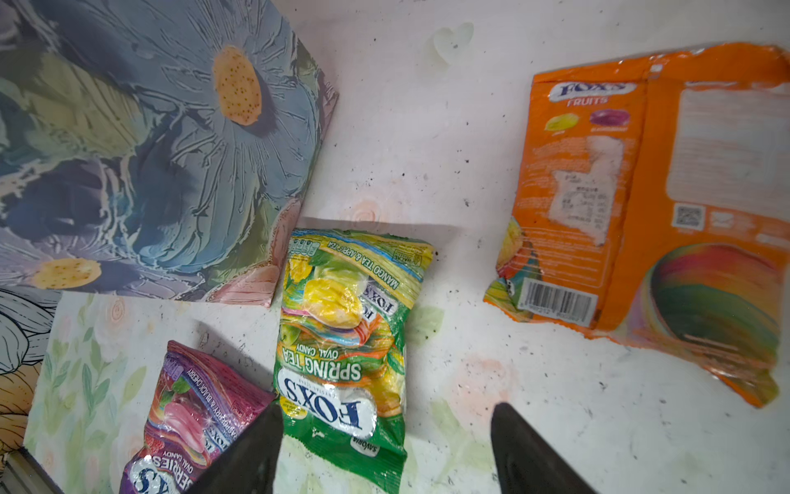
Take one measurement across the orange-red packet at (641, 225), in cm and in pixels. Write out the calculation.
Actual size ≈ 15.6 cm
Edge pixels: (631, 345), (656, 54)
Apparent size = √((656 − 631)² + (345 − 54)²) = 292 px
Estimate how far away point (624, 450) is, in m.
0.152
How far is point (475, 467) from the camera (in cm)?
17.9
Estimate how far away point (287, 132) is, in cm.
20.5
